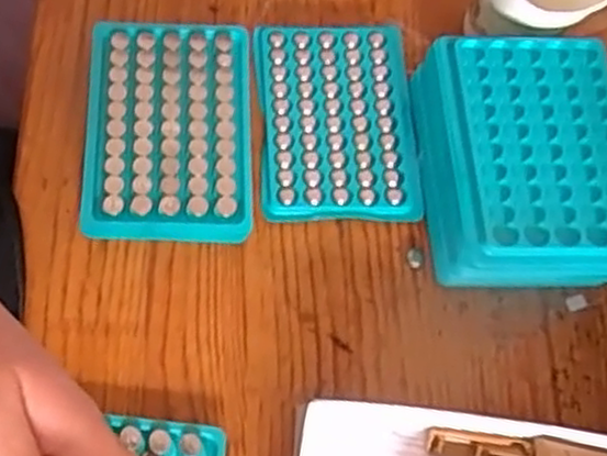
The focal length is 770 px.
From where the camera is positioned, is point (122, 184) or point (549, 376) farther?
point (549, 376)

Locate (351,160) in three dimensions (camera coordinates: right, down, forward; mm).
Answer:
(28, -41, 468)

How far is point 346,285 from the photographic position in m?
0.46

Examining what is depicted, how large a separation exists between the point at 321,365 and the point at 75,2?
0.894 feet

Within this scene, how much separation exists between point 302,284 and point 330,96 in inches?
4.62

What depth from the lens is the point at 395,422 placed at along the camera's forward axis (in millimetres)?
438

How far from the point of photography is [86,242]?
1.431 feet

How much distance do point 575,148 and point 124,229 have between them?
245 mm

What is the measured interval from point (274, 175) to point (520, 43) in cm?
15.6

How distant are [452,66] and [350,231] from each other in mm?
110

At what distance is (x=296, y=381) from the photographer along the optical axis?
0.44 metres

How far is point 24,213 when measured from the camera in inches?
16.97

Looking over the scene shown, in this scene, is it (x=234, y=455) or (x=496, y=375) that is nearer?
(x=234, y=455)

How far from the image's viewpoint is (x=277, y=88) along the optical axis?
468 mm

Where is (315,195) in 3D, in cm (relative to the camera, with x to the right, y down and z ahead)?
(0.6, -2.0, 45.6)

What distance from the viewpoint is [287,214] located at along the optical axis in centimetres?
45.5

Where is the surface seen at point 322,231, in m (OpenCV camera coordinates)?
(0.010, 0.001, 0.463)

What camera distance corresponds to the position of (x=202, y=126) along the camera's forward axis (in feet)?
1.45

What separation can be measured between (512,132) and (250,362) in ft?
0.61

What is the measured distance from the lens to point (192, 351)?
43.0 cm
